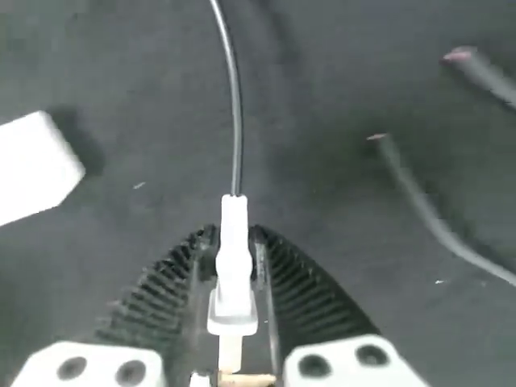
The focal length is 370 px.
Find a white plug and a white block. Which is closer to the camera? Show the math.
White plug: at (232, 282), depth ≈ 12.1 cm
White block: at (34, 166), depth ≈ 14.3 cm
Compare the depths: 12.1 < 14.3
Closer to the camera: white plug
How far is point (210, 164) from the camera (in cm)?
14.8
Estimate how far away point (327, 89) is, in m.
0.13
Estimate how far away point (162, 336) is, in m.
0.08
